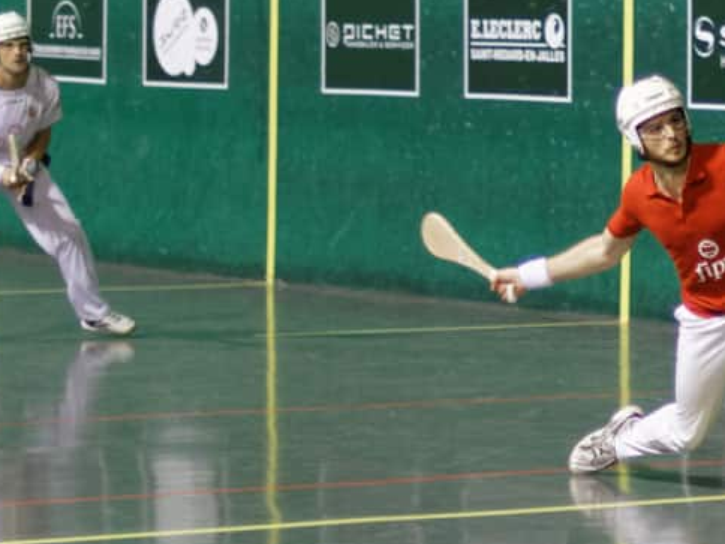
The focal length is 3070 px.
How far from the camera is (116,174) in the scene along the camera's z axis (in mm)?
19794

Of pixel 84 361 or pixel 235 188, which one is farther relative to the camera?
pixel 235 188

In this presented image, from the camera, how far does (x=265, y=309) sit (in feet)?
56.1

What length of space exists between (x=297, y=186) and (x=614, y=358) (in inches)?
163

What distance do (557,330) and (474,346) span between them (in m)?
0.86

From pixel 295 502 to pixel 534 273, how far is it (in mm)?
1160

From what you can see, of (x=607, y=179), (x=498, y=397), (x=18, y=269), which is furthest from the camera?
(x=18, y=269)

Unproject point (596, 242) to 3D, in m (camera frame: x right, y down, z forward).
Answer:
(0.80, -0.10, 10.53)

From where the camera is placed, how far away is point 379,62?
17.9 metres

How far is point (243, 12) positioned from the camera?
61.6 ft

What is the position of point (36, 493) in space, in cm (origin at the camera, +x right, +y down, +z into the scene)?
(-113, 77, 1066)

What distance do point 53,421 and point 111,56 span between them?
296 inches

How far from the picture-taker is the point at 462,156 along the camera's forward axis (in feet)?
57.0

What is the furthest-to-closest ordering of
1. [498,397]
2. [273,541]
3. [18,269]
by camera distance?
[18,269], [498,397], [273,541]

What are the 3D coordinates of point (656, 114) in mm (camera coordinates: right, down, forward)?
(971, -519, 10122)

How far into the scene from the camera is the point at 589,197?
652 inches

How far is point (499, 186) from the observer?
17.1 m

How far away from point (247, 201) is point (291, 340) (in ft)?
11.2

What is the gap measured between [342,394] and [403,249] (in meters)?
4.45

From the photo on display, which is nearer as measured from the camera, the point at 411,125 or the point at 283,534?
the point at 283,534

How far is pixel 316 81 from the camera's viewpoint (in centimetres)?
1828

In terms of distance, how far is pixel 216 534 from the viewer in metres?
9.83
